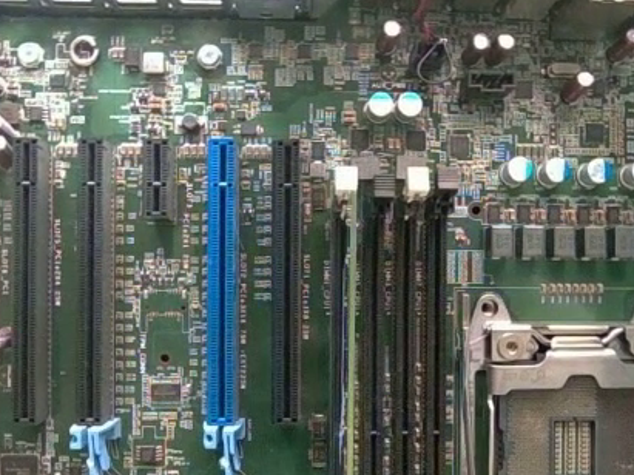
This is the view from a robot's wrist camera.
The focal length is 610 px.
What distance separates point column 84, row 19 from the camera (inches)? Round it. 8 inches
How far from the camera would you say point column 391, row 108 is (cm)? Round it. 20 centimetres
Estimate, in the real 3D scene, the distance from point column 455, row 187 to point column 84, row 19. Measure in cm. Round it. 13 centimetres
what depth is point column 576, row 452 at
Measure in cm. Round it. 20 centimetres
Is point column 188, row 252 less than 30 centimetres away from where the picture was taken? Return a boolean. true
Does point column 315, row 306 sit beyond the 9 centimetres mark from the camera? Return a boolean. true
